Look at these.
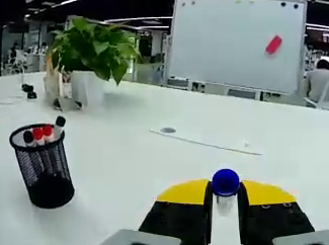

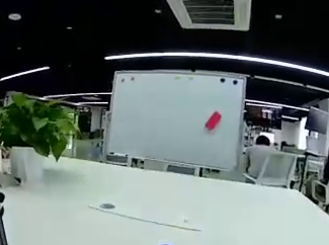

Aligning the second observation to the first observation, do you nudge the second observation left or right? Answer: right
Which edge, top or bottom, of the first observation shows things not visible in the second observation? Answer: bottom
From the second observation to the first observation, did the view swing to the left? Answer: yes
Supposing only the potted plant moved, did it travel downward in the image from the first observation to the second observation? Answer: yes
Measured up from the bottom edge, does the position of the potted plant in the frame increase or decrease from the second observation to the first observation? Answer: increase
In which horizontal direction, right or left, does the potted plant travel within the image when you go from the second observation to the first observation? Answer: right
